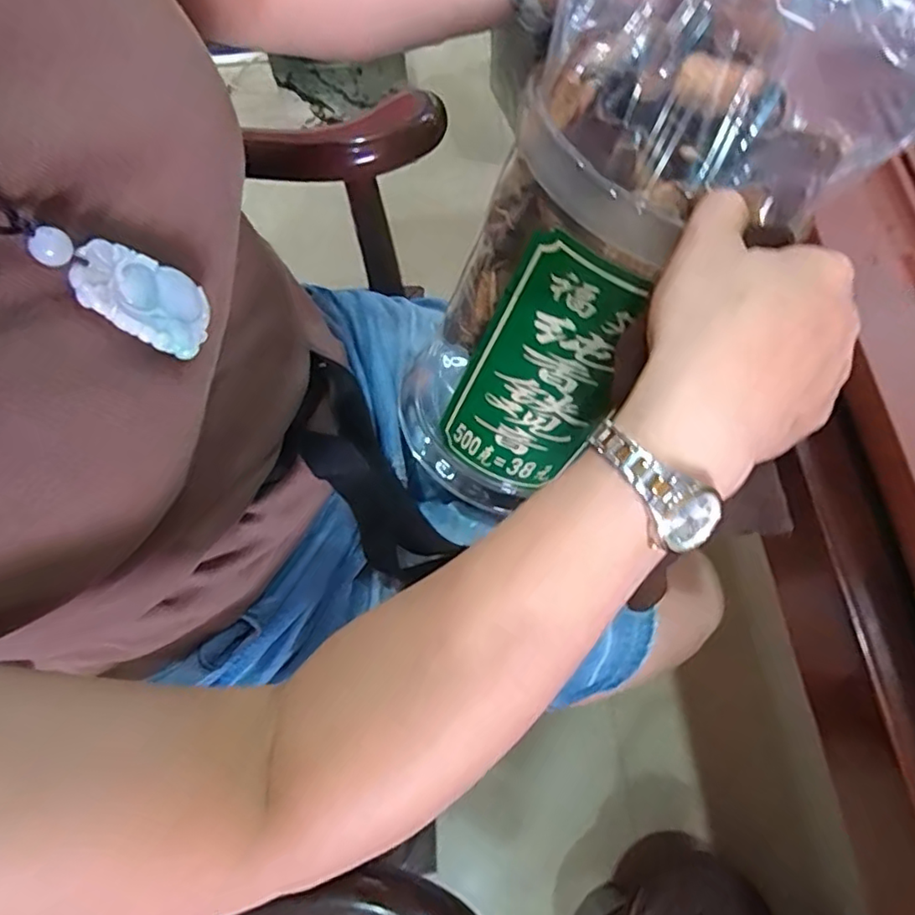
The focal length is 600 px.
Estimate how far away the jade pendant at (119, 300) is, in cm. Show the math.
Opposite edges: (26, 238), (207, 339)
True span ≈ 7.0 cm
Span in pixels = √((207 − 26)² + (339 − 238)²) = 207 px
Depth = focal length × true span ÷ span in pixels = 600 × 7.0 ÷ 207 = 20.3 cm
